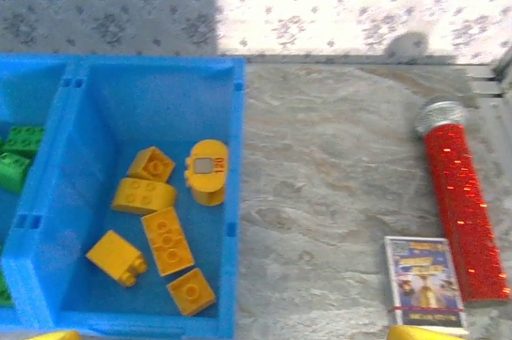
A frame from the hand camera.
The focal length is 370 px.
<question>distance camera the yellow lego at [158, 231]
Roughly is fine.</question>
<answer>about 14 inches</answer>
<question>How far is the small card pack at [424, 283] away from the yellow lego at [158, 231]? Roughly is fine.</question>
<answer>about 10 inches</answer>
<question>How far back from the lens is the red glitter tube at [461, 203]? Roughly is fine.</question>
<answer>about 14 inches</answer>
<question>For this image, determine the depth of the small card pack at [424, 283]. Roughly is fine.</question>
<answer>about 13 inches</answer>
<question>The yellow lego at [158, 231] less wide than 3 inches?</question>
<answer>yes</answer>
